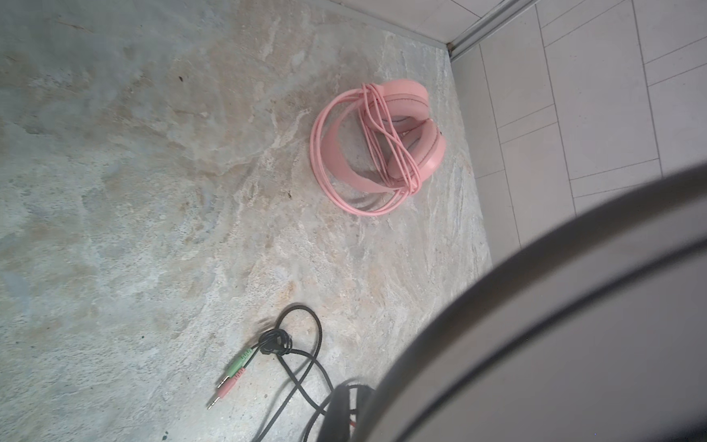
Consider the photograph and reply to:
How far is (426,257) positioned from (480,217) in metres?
0.245

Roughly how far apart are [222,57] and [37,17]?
0.506ft

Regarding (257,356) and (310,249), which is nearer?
(257,356)

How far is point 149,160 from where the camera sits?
280mm

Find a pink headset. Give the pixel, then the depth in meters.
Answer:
[426, 154], 0.427 meters

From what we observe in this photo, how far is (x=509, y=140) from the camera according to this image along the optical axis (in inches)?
27.23

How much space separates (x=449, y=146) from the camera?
2.112 feet

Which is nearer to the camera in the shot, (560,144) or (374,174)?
(374,174)

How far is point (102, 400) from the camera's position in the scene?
0.225 metres

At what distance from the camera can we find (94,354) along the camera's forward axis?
0.228 metres

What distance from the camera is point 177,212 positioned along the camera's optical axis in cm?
28.7

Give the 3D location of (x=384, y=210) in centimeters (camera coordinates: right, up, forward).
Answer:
(4.7, 1.4, 42.7)

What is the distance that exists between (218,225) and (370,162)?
26.9cm

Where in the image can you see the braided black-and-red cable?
[276,343]

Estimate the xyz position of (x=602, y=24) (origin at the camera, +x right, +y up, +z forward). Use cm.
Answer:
(46.8, 34.4, 54.4)

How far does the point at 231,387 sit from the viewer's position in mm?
287

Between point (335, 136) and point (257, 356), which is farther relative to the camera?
point (335, 136)

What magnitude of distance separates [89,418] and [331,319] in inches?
10.11

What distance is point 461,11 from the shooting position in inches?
24.79
